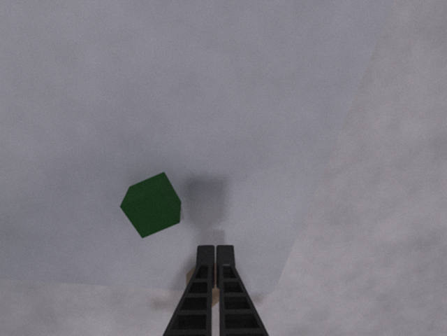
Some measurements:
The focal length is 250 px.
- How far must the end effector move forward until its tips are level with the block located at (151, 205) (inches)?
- 1.2 inches
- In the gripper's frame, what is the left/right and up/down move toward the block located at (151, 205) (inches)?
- 1.6 inches left; 0.6 inches up
